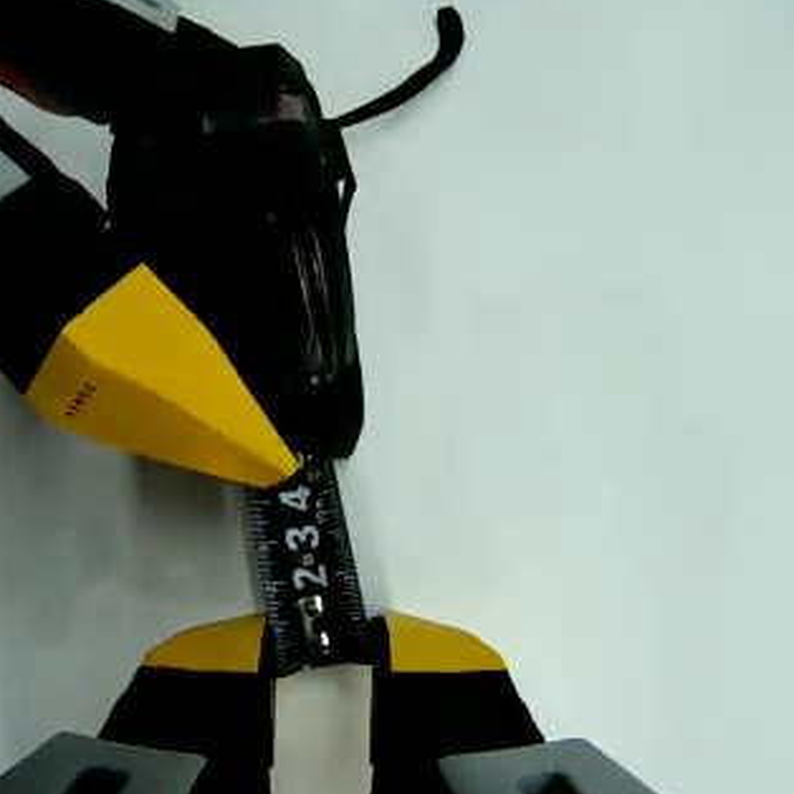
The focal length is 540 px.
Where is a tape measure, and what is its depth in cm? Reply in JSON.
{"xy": [294, 517], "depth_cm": 11.5}
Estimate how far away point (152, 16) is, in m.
0.131
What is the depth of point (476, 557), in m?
0.132
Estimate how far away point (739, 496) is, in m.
0.128
